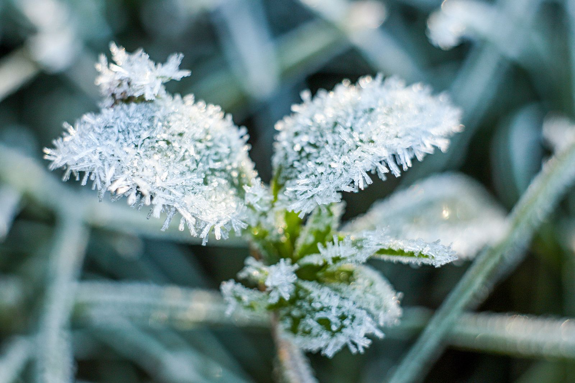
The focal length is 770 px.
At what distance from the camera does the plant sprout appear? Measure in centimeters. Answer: 7.0 cm
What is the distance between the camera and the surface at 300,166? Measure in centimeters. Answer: 7.1 cm
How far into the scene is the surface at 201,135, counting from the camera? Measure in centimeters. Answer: 7.0 cm
